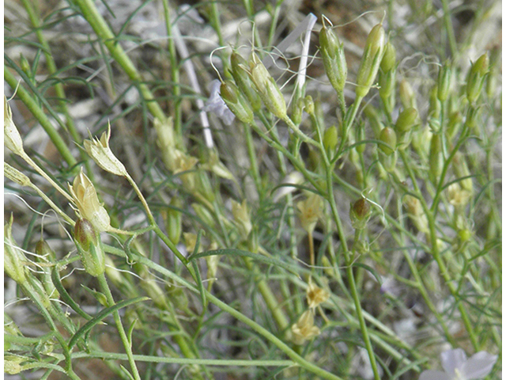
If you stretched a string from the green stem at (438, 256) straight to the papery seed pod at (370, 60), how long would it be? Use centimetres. 3.6cm.
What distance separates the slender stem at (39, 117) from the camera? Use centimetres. 12.7cm.
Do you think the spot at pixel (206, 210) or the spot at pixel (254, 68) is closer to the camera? The spot at pixel (254, 68).
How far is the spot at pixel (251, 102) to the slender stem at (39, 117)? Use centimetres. 3.8cm.
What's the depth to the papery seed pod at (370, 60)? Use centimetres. 11.1cm.
